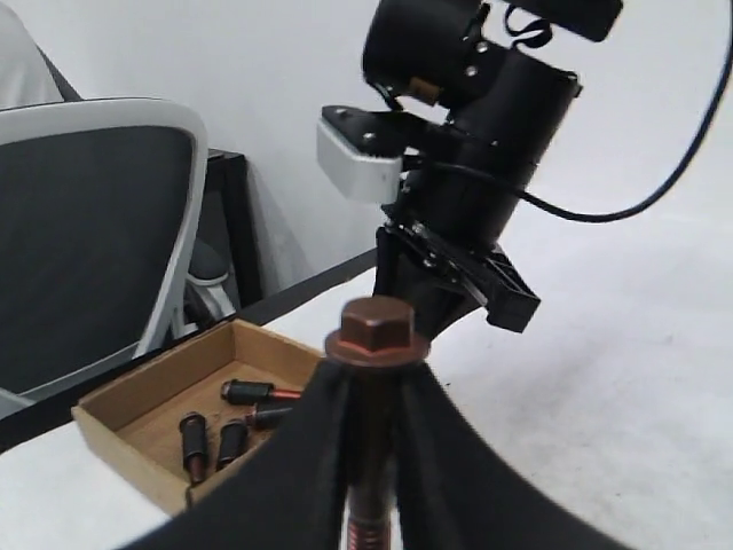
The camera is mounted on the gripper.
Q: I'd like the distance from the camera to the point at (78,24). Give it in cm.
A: Around 190.1 cm.
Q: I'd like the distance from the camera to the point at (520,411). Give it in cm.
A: Around 43.5 cm.
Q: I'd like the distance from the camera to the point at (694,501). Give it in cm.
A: Around 34.5 cm.
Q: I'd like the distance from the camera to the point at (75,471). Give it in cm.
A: Around 42.3 cm.
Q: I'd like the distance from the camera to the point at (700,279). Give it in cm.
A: Around 59.9 cm.
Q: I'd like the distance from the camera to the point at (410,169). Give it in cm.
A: Around 30.4 cm.
